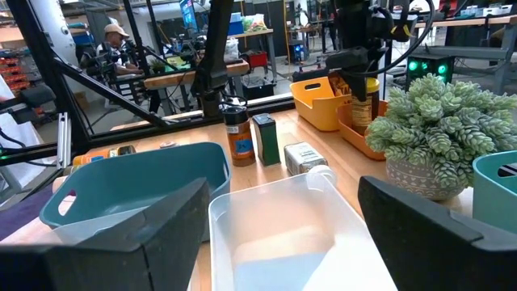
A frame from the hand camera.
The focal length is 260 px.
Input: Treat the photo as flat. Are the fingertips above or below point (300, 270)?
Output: Above.
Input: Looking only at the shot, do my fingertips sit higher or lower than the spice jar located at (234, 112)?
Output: Lower.
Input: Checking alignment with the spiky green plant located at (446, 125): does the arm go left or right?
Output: right
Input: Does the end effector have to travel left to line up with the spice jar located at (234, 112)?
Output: Yes.
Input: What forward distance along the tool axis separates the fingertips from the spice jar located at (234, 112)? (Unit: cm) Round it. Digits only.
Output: 35
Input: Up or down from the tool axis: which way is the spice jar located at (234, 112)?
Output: down
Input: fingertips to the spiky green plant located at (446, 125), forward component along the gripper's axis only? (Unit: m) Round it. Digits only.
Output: 0.17
